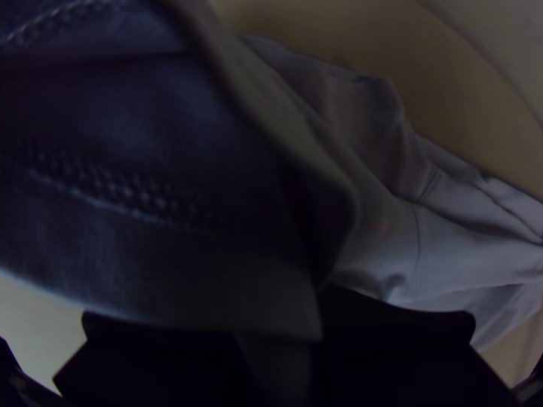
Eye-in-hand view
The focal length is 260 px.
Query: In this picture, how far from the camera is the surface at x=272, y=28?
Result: 0.145m
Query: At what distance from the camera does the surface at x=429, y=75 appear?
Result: 0.184m
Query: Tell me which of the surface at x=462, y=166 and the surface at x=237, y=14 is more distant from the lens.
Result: the surface at x=462, y=166
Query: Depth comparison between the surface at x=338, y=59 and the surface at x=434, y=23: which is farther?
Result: the surface at x=434, y=23
